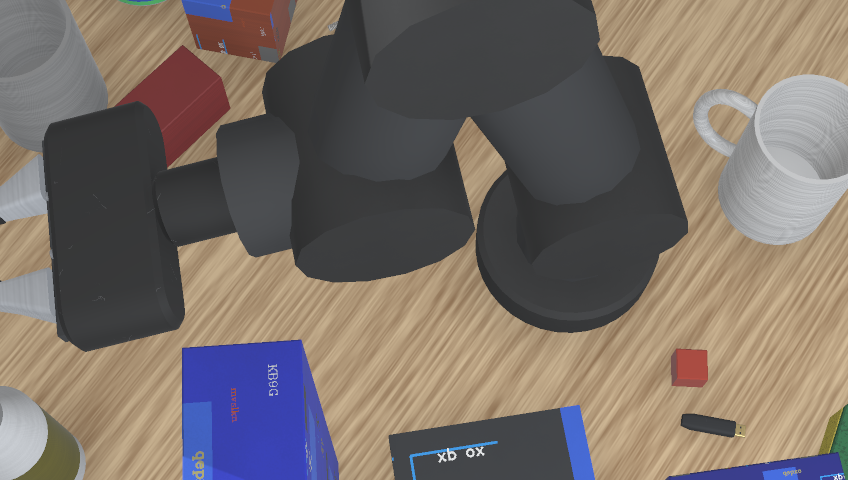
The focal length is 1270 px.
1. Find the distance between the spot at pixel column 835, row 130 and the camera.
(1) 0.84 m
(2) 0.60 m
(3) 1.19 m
1
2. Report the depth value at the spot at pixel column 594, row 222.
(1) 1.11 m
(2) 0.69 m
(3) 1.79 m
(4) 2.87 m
2
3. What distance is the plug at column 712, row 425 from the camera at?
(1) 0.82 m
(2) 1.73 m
1
